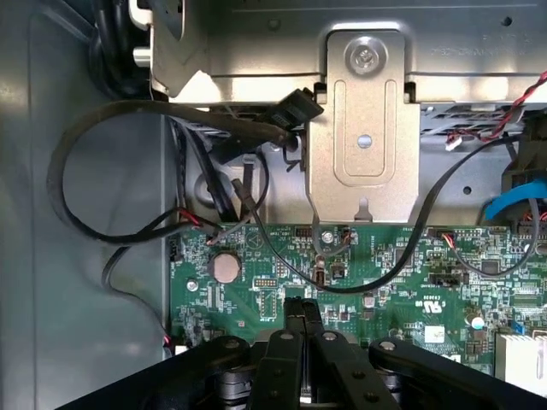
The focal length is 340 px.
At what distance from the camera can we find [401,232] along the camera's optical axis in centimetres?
22.9

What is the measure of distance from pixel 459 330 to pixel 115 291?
0.719ft

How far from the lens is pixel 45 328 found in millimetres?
119

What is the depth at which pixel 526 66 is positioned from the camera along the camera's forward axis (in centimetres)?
14.6

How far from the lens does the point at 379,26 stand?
14.7 cm

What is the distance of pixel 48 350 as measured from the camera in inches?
4.75

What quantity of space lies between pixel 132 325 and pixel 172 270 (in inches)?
2.21

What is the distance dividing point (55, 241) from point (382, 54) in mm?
153

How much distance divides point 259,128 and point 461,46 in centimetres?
9.6

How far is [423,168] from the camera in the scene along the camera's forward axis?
0.241m

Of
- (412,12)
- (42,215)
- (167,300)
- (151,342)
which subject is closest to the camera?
(42,215)

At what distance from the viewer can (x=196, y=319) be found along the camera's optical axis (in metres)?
0.238

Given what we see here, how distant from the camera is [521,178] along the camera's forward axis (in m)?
0.167

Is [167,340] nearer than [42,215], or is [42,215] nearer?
[42,215]

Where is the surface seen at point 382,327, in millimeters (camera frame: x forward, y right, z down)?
(231, 76, 82)

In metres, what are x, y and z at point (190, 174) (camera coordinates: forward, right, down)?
(0.251, -0.062, -0.025)

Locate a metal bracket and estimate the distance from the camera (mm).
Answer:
[363, 144], 147 mm

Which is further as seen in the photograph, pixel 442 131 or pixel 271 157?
pixel 271 157
